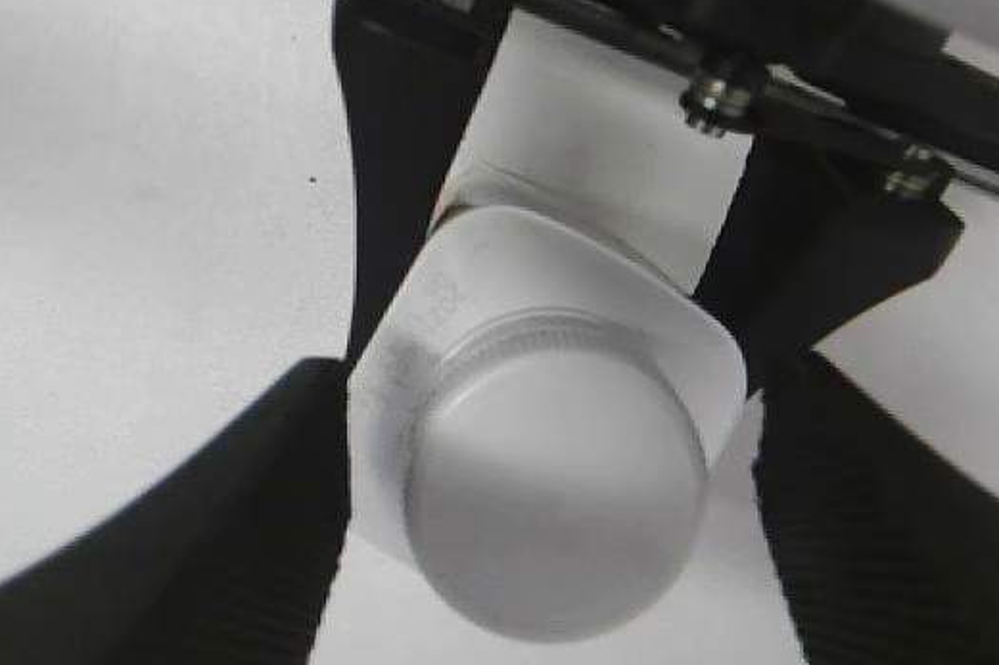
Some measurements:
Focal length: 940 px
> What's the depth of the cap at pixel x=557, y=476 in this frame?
108 mm
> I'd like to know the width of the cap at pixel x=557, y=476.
34 mm
